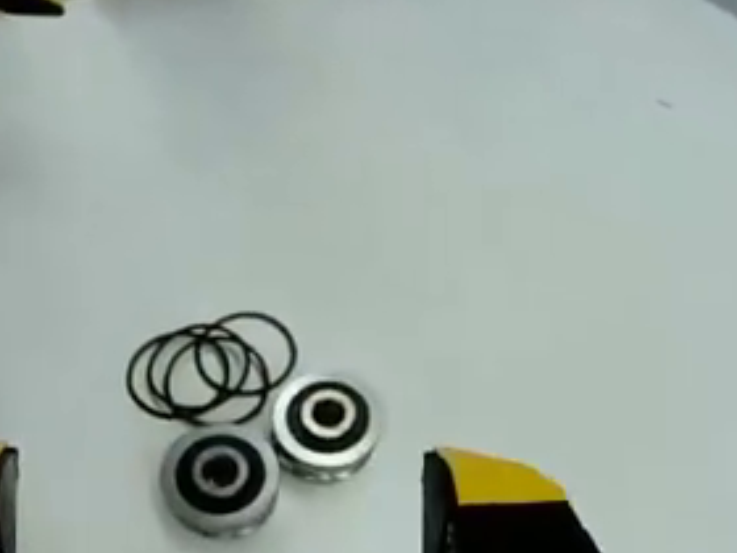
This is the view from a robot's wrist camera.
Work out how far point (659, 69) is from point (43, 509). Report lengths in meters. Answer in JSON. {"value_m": 0.649}
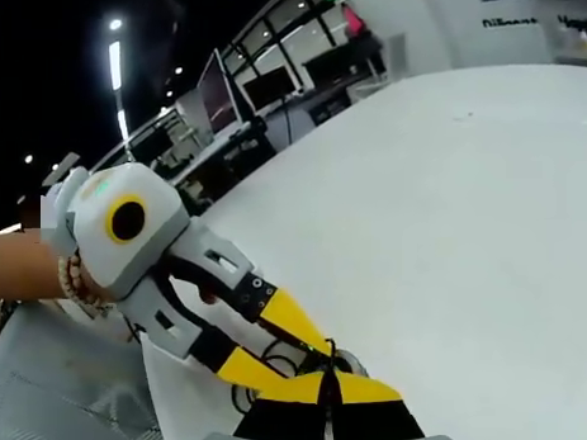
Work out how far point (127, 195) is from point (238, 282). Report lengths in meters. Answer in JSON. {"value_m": 0.083}
